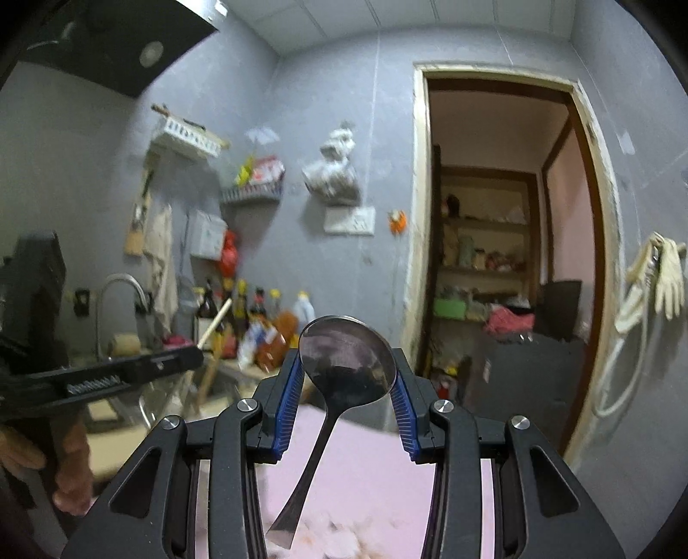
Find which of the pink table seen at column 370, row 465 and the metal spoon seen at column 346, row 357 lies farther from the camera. That would be the pink table.
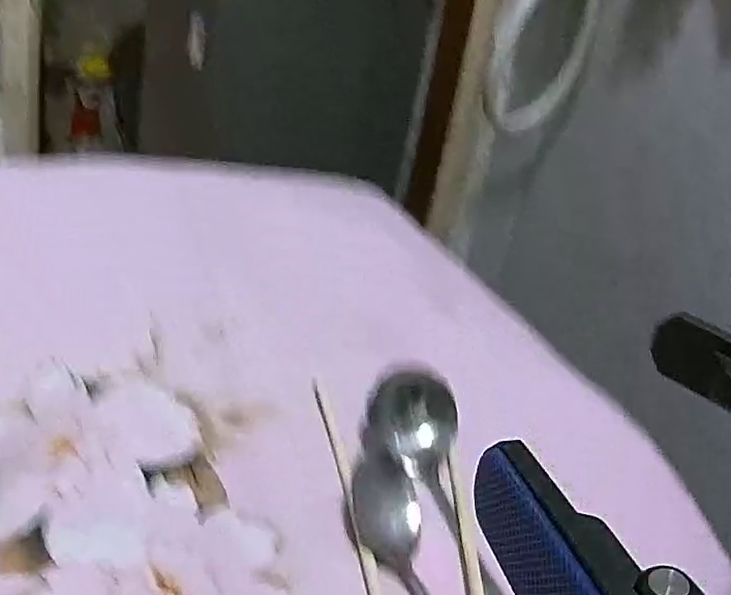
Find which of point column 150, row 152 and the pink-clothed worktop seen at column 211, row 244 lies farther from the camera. That would be point column 150, row 152.
